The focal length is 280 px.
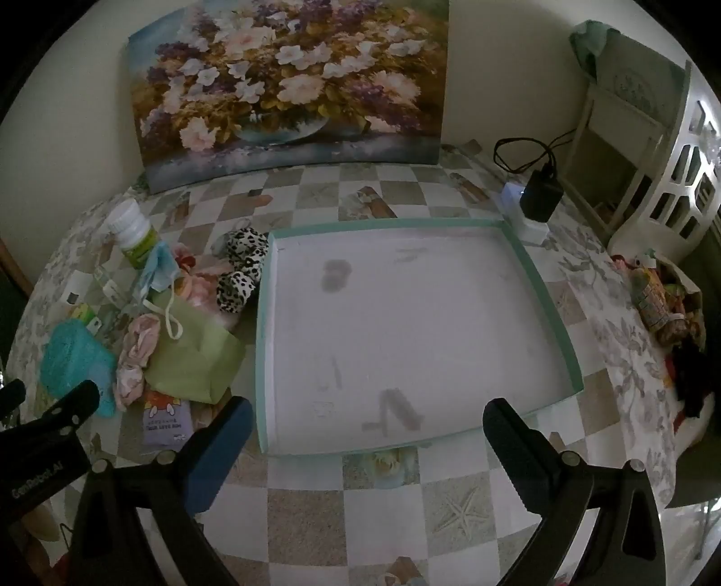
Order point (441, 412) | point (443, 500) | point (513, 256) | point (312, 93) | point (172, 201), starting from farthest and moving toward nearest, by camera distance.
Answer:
point (172, 201), point (312, 93), point (513, 256), point (441, 412), point (443, 500)

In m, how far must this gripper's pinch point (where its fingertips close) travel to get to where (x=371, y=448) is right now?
0.097

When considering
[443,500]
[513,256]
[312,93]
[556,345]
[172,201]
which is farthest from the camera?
[172,201]

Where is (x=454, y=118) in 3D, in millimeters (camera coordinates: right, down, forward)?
(182, -406, 436)

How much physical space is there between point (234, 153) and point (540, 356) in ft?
1.844

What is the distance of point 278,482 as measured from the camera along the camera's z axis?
7.37 inches

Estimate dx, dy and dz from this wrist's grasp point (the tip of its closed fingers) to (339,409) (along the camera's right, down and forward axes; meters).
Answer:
(-0.022, 0.040, 0.092)

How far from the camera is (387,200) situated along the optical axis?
0.368m

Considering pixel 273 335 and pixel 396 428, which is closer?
pixel 396 428

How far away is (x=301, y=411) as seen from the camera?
0.219 metres

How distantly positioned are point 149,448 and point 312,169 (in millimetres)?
463

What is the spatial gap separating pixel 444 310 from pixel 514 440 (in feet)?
0.674

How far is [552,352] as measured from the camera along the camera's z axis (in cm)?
24.5

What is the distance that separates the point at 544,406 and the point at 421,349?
0.138 meters

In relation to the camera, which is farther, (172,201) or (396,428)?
(172,201)

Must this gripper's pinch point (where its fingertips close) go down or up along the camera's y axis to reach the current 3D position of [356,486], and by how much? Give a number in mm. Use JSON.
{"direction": "down", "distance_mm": 97}

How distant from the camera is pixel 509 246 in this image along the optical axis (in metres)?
0.313

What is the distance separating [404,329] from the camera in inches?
10.25

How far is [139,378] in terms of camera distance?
0.202 m

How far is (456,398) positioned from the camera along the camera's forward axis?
0.226m

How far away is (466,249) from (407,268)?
87 mm

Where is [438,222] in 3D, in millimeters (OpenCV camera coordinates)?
(88, -114, 310)

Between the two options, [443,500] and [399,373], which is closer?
[443,500]

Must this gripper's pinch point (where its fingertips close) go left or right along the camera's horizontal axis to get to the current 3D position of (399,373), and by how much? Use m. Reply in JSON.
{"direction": "right", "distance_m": 0.028}

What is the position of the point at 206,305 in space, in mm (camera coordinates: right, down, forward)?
(-159, -12, 245)

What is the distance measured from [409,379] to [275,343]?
4.99 inches

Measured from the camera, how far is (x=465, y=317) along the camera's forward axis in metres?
0.268
